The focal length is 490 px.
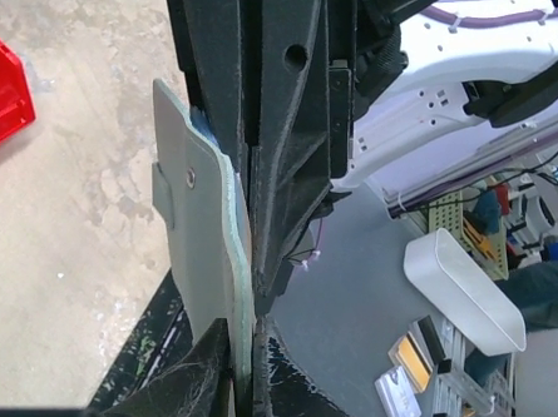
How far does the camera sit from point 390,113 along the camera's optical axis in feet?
1.851

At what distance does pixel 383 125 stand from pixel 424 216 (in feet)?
1.925

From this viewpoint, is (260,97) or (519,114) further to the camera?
(519,114)

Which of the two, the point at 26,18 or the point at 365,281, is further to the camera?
the point at 365,281

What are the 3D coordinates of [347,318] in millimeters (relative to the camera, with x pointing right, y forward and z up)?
(112, 779, -179)

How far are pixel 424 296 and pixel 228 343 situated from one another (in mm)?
912

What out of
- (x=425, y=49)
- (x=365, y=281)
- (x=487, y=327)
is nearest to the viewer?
(x=425, y=49)

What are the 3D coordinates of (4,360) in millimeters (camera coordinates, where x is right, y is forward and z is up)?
(-250, 428, -138)

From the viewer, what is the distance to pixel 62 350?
46.7 cm

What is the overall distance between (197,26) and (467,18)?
28.1 cm

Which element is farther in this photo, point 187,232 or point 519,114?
point 519,114

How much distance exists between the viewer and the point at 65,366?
18.24 inches

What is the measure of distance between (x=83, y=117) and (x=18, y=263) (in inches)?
8.10

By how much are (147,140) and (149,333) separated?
255mm

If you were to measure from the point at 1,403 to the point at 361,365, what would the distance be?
51.7cm

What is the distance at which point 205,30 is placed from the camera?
0.173 metres

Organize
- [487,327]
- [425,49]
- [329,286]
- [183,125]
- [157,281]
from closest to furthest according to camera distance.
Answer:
[183,125], [425,49], [157,281], [329,286], [487,327]

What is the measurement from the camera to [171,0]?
0.617 ft

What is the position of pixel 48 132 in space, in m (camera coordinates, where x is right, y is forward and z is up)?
(-0.260, 0.553, 0.086)

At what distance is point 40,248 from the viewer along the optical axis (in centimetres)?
49.4

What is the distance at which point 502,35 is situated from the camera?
0.396m

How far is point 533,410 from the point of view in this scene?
276.0 cm

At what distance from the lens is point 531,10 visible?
40.6cm
